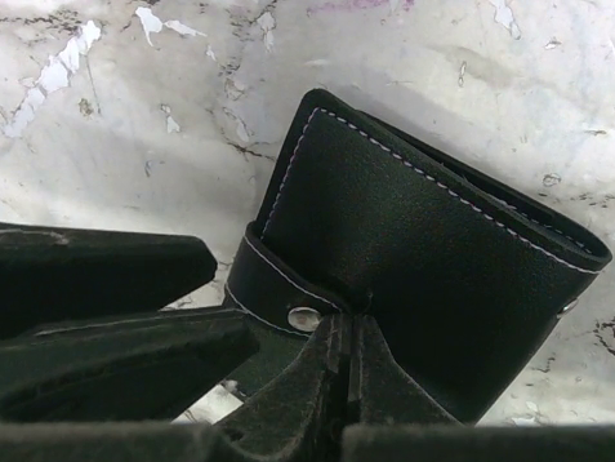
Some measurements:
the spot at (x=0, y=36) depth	7 inches
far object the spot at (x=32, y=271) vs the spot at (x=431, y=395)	The spot at (x=431, y=395)
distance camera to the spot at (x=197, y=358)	4 inches
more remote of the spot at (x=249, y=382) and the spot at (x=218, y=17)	The spot at (x=249, y=382)
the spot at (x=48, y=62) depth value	7 inches
